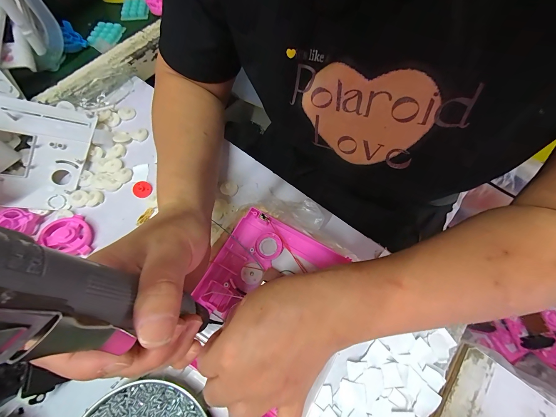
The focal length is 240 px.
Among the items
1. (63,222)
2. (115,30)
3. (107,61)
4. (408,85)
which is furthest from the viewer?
(115,30)

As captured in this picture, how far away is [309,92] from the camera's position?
7.89 inches

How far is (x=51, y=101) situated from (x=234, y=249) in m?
0.376

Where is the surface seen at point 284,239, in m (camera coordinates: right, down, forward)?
(0.007, 0.035, 0.270)

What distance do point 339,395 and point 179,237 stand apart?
23.2 cm

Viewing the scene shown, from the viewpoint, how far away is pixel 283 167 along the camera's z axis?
0.349 metres

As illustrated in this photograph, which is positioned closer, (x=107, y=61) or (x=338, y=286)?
(x=338, y=286)

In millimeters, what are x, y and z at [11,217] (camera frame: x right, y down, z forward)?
(-332, 12, 295)

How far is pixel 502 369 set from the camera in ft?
0.803

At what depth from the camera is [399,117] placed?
0.179 meters

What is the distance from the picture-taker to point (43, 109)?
13.40 inches

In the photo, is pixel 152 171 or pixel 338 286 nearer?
pixel 338 286

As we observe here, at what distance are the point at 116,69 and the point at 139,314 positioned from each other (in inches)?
17.63

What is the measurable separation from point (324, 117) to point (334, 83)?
32 millimetres

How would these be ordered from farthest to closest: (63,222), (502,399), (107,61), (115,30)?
1. (115,30)
2. (107,61)
3. (63,222)
4. (502,399)

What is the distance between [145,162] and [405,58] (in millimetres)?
336

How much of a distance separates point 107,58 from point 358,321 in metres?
0.538

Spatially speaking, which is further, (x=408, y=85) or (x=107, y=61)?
(x=107, y=61)

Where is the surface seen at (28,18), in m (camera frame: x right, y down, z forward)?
(-0.373, -0.284, 0.354)

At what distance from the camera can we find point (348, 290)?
0.164 metres

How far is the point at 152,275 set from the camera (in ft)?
0.419

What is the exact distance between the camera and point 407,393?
240 millimetres

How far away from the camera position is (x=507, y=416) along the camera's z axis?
9.15 inches
